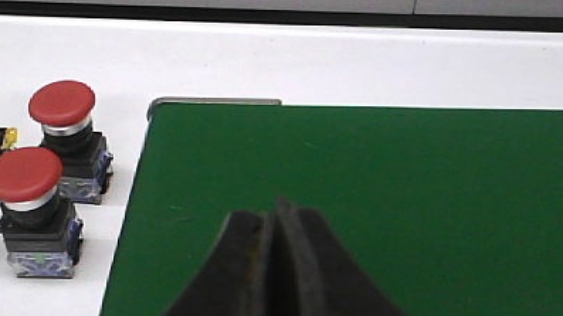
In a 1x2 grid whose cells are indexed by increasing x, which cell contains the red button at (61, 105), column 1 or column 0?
column 0

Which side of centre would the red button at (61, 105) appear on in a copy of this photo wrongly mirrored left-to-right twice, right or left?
left

